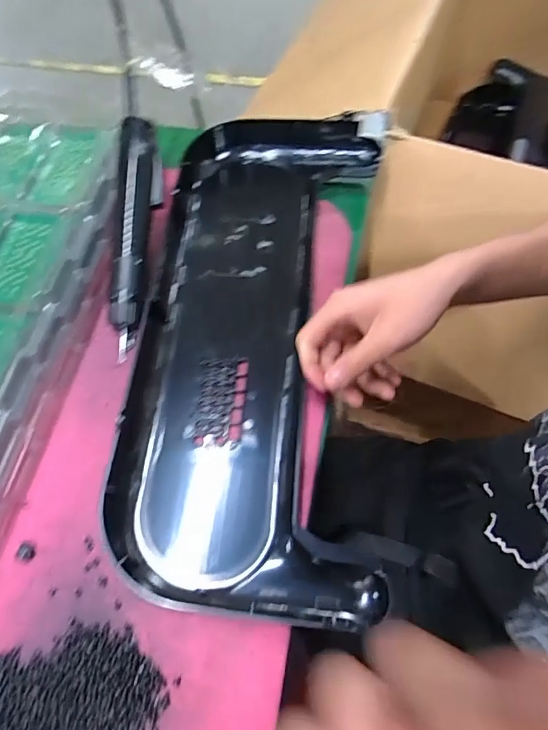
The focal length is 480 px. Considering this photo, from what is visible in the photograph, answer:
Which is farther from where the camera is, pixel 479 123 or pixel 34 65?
pixel 34 65

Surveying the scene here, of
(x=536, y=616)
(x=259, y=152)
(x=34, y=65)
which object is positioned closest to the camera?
(x=536, y=616)

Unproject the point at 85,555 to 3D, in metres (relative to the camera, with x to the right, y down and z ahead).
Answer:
(-0.146, 0.148, 0.351)

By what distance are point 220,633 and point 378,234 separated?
0.462m

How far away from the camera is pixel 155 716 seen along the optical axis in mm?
301

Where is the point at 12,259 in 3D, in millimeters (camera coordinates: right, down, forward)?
(-238, -96, 427)

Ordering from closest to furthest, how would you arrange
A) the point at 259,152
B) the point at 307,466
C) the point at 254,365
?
the point at 307,466
the point at 254,365
the point at 259,152

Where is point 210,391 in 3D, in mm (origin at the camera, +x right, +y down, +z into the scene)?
(-57, 24, 423)

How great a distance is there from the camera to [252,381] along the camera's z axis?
0.426 metres

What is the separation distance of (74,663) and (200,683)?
0.292ft

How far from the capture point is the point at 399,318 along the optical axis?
0.366 metres

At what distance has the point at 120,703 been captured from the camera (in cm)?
29.8

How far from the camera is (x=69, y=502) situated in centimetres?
37.1

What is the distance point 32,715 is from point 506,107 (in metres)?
1.093

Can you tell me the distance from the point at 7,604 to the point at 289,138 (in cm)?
52.4

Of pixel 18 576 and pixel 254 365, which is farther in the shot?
pixel 254 365

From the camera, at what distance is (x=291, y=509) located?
37.0cm

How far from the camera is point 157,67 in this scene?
1.507ft

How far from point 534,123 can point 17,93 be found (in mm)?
1832

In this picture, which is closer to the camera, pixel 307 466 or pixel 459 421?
pixel 307 466

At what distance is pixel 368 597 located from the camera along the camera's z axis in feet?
1.074

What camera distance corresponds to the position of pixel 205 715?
11.99 inches

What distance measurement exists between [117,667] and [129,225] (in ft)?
1.201
